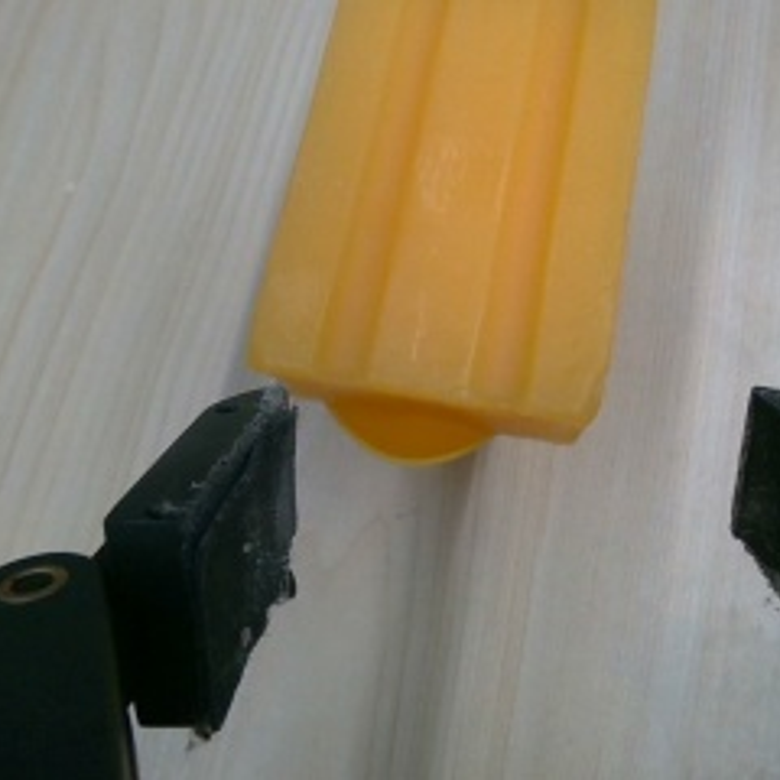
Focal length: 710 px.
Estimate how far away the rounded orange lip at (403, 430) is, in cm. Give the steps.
True size ≈ 3.1 cm
Opposite edges: (333, 413), (472, 447)
Apparent size = √((472 − 333)² + (447 − 413)²) = 143 px
Depth = focal length × true size ÷ apparent size = 710 × 3.1 ÷ 143 = 15.4 cm
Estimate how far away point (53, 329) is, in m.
0.236
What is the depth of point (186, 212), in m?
0.246
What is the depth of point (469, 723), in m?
0.197
